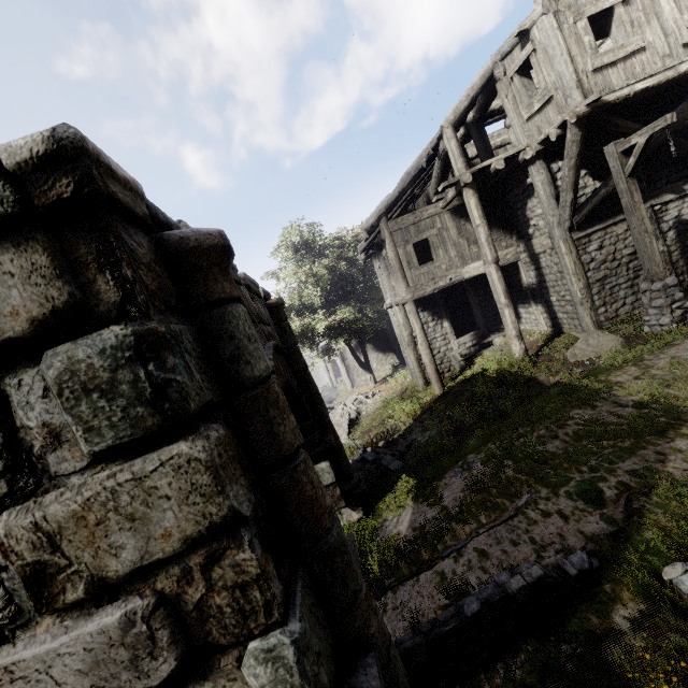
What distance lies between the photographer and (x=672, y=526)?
152 inches

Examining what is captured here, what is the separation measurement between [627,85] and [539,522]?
408 inches

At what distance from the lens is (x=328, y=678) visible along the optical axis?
2057 millimetres

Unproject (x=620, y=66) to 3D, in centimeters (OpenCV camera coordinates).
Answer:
(680, -682, 845)

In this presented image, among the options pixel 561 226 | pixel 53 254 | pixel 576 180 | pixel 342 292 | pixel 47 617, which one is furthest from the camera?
pixel 342 292

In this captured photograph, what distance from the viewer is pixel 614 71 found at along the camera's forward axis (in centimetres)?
846

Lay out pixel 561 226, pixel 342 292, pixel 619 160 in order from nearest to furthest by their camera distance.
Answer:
pixel 619 160, pixel 561 226, pixel 342 292

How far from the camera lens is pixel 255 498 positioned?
223 cm

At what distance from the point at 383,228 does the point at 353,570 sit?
12.6m

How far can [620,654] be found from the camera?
11.0ft

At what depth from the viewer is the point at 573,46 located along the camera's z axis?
8.48 metres

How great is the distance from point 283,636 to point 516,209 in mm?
14090

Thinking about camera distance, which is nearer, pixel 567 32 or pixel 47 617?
pixel 47 617

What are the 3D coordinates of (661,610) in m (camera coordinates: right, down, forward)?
(3.09, 2.59, 3.35)

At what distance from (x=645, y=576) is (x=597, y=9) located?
471 inches

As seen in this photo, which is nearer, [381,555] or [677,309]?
[381,555]

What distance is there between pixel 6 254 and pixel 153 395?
96 cm

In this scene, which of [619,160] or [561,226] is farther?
[561,226]

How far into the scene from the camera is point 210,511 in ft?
5.97

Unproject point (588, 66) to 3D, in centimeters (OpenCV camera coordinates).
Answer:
(602, -684, 847)

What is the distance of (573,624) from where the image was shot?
3615mm

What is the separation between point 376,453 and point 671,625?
26.4ft

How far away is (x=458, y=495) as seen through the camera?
651cm
